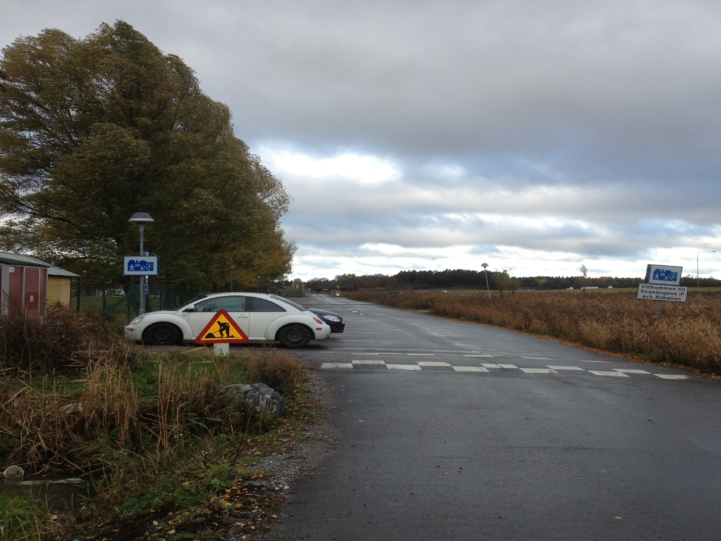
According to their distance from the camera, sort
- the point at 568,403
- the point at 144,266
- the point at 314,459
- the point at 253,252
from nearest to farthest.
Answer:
the point at 314,459, the point at 568,403, the point at 144,266, the point at 253,252

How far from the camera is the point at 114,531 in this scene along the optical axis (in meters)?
4.81

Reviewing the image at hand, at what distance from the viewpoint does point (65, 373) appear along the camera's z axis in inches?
386

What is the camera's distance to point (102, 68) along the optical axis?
1072 inches

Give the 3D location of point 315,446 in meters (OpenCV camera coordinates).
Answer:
(-0.47, 1.80, 7.17)

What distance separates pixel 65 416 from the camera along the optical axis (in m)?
6.90

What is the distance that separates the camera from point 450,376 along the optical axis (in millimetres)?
12604

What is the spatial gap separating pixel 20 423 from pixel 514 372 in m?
9.14

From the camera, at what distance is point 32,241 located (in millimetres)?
27577

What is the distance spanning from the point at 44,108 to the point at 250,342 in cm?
1612

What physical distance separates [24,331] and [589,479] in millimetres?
7716

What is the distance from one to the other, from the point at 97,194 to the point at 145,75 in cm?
535

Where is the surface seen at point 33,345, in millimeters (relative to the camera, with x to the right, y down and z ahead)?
(-4584, 1048, 9837)

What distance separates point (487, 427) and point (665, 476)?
241 cm

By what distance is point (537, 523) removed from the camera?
4847 millimetres

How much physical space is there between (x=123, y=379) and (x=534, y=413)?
17.0 ft

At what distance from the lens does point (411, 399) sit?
33.1 ft

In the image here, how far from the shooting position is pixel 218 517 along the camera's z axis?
15.9ft

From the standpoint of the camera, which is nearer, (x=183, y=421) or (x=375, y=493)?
(x=375, y=493)

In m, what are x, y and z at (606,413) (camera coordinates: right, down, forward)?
(3.26, 1.89, 9.25)

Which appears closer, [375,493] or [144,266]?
[375,493]

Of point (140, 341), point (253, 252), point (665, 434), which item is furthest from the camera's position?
point (253, 252)
